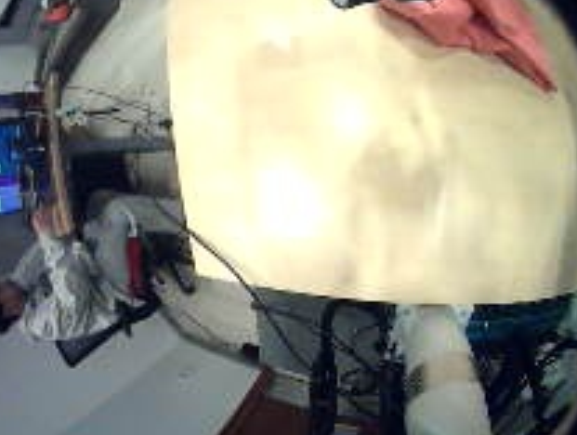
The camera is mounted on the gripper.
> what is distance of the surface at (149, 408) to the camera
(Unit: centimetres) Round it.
It's 85 centimetres away.
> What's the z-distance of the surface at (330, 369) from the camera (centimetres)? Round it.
21 centimetres, roughly.
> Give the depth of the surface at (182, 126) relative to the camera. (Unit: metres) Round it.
It's about 0.32 metres away.
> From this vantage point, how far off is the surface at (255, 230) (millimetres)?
Depth: 318 millimetres.
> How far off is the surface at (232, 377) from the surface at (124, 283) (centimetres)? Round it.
108 centimetres or so.
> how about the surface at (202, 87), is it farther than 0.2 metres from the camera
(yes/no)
Yes
